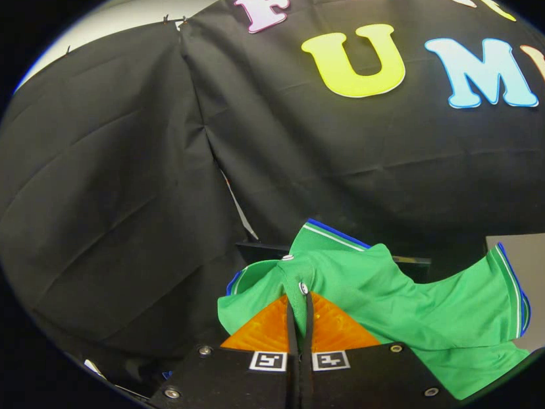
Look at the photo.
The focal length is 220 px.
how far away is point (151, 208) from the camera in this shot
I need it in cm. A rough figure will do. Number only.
69
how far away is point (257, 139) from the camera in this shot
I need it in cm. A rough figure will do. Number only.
76
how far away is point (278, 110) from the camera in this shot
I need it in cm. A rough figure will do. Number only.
69
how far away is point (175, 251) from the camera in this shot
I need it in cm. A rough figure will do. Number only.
74
